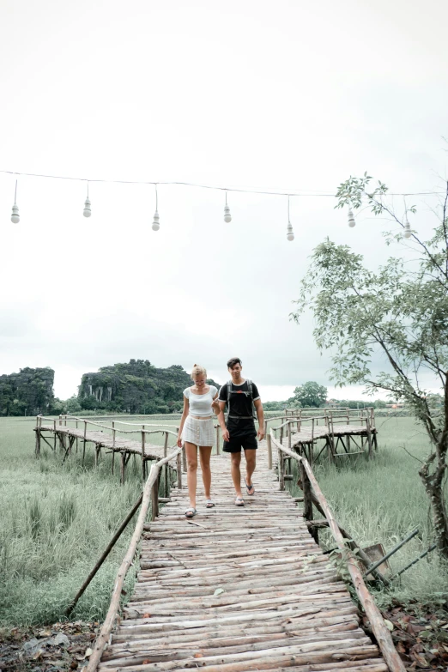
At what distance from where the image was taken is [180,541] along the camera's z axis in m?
4.59

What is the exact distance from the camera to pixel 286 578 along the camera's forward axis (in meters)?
3.82

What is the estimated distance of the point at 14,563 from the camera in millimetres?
6258

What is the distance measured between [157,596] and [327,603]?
134cm

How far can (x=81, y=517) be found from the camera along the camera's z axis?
8.04m

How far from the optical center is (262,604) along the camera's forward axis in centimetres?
342

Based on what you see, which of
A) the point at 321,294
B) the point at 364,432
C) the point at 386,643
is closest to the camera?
the point at 386,643

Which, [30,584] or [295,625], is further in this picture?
[30,584]

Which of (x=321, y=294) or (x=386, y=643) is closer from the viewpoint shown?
(x=386, y=643)

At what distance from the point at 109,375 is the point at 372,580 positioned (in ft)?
172

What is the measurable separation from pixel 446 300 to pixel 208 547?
3.88 meters

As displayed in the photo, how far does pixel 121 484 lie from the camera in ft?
38.2

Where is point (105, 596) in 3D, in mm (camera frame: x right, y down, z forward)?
(-1454, 3203, 5539)

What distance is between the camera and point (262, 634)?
3041mm

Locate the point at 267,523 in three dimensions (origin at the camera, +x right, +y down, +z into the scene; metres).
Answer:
(0.48, 2.09, 5.01)

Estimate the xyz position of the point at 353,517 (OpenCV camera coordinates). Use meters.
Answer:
(2.29, 3.20, 7.96)

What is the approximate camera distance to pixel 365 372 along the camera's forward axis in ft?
20.6

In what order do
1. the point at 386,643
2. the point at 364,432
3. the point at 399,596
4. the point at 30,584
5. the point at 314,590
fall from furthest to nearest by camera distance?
the point at 364,432
the point at 30,584
the point at 399,596
the point at 314,590
the point at 386,643

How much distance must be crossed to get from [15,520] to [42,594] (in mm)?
2760

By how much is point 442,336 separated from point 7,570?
655 centimetres

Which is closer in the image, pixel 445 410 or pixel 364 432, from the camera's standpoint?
pixel 445 410

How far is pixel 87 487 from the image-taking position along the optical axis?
1076 cm

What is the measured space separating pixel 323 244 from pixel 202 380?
3544 mm
